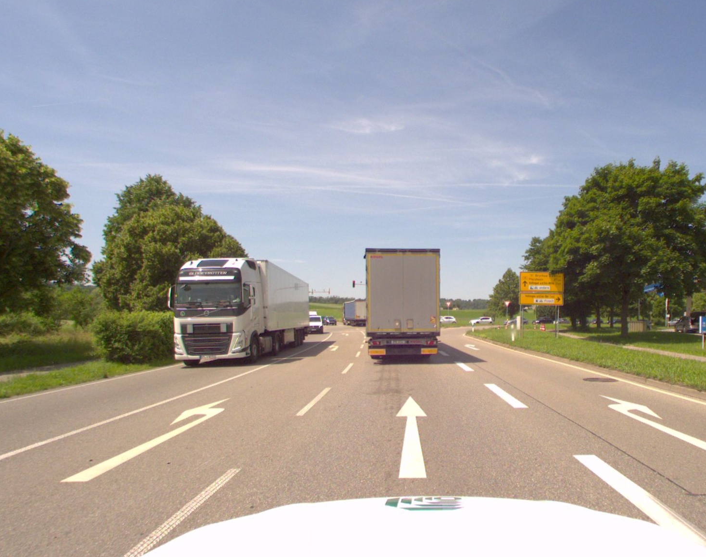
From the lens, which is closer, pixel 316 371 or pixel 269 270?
pixel 316 371

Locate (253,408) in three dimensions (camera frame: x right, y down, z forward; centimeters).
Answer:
(-173, 230, 852)

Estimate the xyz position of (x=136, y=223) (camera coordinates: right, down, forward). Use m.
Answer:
(-14.95, -3.67, 35.96)

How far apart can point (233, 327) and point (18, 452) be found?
36.5ft

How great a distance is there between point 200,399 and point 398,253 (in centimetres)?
826

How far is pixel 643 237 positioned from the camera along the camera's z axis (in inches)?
973

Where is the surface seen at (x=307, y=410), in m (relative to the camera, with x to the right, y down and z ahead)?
(-0.74, 2.26, 8.07)

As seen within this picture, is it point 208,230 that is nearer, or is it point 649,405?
point 649,405

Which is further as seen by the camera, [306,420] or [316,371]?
[316,371]

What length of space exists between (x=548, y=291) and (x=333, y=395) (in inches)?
873

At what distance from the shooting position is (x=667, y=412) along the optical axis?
666 cm

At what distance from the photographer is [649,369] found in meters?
10.4

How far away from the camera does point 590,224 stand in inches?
1070

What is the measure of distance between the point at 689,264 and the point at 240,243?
98.9 feet

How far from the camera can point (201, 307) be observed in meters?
17.0

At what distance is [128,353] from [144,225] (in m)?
20.5

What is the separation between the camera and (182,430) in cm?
689

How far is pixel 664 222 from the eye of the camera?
24966 millimetres

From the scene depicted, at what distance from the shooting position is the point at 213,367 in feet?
55.1

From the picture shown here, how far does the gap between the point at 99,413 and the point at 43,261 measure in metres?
15.6

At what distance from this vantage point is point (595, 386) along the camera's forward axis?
31.6 ft

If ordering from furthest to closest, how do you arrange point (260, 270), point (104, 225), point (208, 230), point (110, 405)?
point (104, 225) → point (208, 230) → point (260, 270) → point (110, 405)

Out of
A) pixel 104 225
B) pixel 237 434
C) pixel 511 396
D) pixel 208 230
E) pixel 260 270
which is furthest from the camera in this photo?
pixel 104 225
